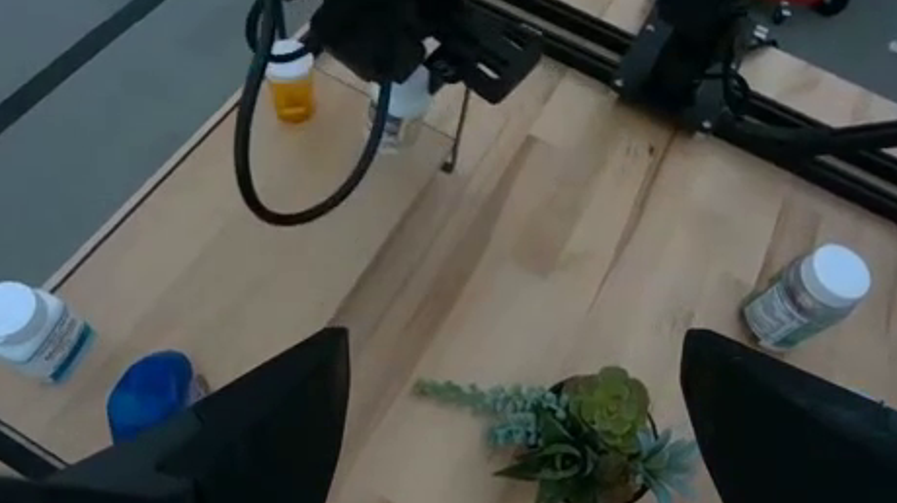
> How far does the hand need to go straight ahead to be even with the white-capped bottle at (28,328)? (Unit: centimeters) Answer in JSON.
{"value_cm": 26.4}
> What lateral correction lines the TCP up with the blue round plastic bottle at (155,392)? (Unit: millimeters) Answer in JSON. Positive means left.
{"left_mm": 201}
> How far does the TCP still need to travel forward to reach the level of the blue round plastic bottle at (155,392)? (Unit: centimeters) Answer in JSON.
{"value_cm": 23.3}
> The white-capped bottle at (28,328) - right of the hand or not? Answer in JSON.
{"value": false}
